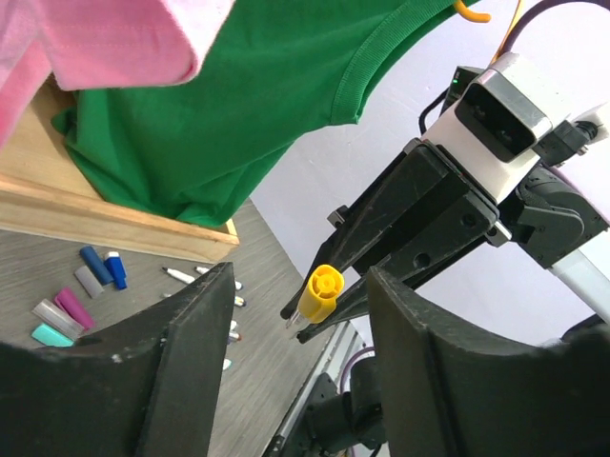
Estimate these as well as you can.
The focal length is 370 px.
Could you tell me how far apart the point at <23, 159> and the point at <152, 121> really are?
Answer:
5.1 inches
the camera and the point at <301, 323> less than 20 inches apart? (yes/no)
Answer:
yes
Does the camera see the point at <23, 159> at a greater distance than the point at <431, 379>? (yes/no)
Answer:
yes
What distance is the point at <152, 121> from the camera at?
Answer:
15.4 inches
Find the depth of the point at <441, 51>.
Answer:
24.5 inches
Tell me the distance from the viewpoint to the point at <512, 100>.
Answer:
6.7 inches
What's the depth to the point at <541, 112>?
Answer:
6.6 inches
